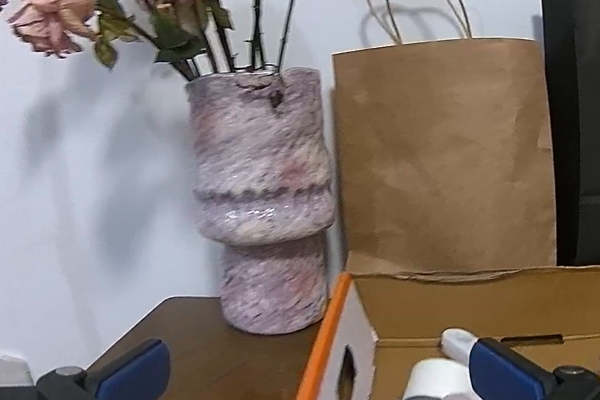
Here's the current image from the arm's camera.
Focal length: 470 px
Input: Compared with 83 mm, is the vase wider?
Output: yes
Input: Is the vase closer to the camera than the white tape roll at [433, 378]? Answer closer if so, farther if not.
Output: farther
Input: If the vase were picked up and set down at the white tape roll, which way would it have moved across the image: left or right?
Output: right
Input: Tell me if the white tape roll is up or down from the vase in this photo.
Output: down
